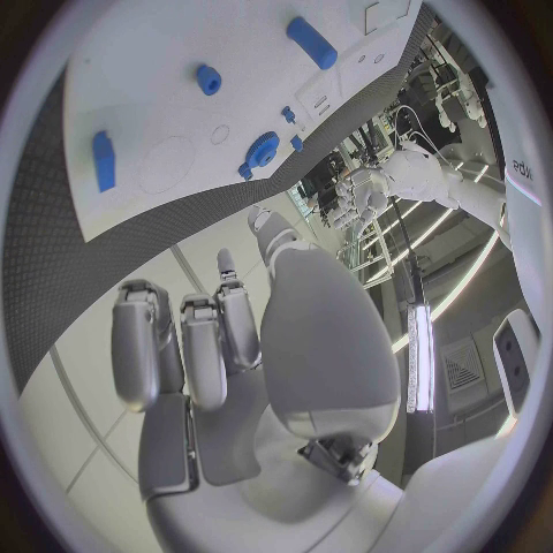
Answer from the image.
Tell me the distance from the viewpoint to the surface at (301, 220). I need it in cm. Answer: I'd estimate 140.7 centimeters.
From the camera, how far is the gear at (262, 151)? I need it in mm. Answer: The depth is 213 millimeters.
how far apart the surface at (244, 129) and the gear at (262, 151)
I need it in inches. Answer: 2.1 inches or so.
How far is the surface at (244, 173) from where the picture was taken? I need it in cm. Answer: 24.1 centimeters or so.
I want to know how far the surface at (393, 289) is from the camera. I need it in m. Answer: Around 2.550 meters.
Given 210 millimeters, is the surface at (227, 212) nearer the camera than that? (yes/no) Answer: No.
